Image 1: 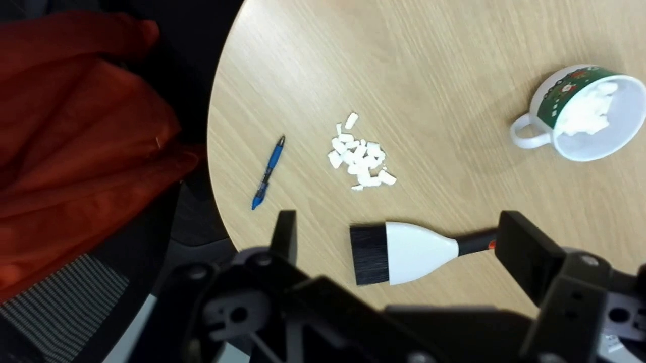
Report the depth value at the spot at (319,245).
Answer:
~66.8 cm
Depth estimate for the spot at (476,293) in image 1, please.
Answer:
~76.9 cm
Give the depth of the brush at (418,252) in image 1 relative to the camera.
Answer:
~64.9 cm
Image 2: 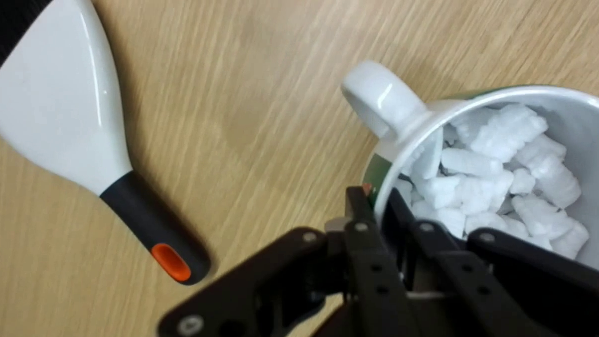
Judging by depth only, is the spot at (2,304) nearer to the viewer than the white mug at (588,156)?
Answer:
No
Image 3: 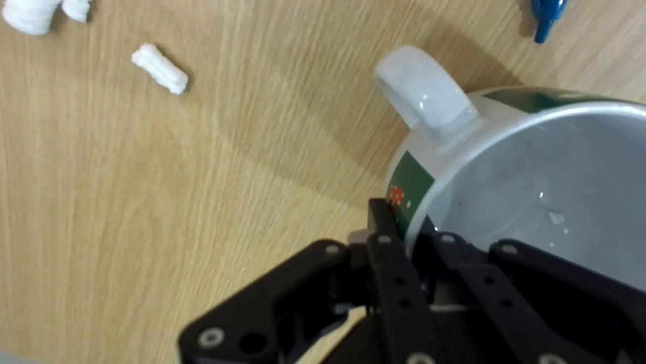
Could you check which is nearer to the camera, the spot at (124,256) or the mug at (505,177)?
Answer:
The mug at (505,177)
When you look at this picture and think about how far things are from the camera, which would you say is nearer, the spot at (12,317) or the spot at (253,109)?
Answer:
The spot at (253,109)
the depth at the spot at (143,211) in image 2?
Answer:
~28.0 cm
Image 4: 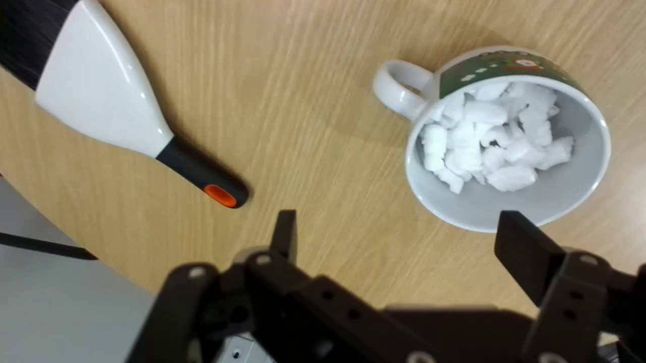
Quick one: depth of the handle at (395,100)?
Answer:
~24.1 cm
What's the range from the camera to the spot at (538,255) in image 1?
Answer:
~12.8 cm
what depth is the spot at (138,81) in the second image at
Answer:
~28.8 cm
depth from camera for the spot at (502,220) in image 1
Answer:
~15.7 cm
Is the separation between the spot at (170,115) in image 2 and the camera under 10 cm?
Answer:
No
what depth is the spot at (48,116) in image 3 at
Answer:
~24.6 cm
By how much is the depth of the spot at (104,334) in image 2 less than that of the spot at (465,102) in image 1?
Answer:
17.0 cm
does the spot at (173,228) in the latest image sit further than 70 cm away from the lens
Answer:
No
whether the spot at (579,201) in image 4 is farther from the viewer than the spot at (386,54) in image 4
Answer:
No
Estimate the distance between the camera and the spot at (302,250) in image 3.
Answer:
~11.9 cm
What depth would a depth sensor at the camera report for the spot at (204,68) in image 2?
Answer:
~26.9 cm
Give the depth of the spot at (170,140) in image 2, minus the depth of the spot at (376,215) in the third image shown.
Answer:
14.3 cm
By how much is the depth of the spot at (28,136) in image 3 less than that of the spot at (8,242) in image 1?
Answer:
15.3 cm
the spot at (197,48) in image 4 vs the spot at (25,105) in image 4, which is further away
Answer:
The spot at (25,105) in image 4
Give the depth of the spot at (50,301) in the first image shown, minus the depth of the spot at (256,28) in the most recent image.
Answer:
22.3 cm
